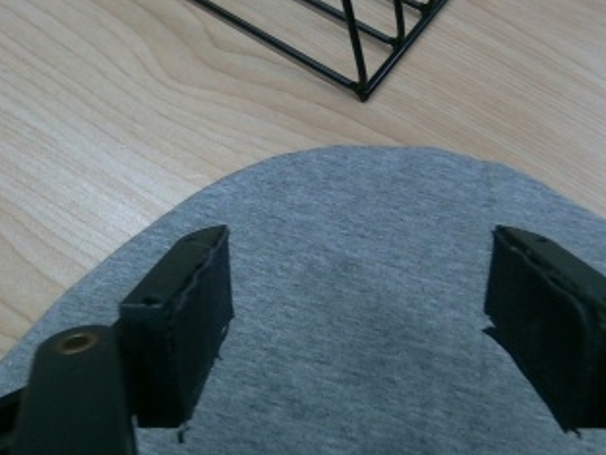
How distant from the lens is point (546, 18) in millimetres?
205

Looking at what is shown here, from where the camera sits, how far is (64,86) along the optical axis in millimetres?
165

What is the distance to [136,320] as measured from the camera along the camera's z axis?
0.211ft

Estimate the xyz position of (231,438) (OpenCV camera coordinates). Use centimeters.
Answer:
(-1.9, 5.7, 11.5)

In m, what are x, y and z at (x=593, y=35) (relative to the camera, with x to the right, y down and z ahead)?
(0.146, -0.096, 0.202)

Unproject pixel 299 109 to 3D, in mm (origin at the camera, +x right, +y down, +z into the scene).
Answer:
(-1, -47, 169)

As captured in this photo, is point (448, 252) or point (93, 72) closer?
point (448, 252)

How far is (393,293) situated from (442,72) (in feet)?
0.352

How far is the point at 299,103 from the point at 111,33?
0.084m

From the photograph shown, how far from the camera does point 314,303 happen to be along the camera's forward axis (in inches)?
5.20

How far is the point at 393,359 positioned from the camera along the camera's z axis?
12.6 cm

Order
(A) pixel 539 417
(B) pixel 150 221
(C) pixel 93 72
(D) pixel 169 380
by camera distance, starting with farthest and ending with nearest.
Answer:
1. (C) pixel 93 72
2. (B) pixel 150 221
3. (A) pixel 539 417
4. (D) pixel 169 380

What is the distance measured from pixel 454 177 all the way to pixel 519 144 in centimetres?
4.1

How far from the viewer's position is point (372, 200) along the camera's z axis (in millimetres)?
148

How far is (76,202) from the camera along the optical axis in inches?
5.72

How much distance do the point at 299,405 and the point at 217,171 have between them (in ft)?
0.276

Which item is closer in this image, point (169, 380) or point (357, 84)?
point (169, 380)

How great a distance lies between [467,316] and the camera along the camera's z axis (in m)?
0.133

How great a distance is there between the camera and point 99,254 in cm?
13.8

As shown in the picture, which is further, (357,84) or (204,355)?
(357,84)

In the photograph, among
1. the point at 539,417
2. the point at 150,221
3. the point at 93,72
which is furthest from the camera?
the point at 93,72

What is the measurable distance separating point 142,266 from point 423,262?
8.9cm

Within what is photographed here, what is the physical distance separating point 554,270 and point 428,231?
0.235ft
